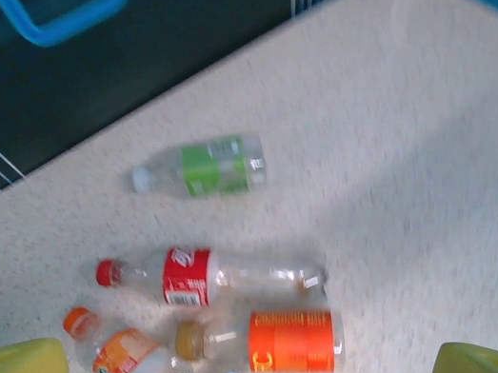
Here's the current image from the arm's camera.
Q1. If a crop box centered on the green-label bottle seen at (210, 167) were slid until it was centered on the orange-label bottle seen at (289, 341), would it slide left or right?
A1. right

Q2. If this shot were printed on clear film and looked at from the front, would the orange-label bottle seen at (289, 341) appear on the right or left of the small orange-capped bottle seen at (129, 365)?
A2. right

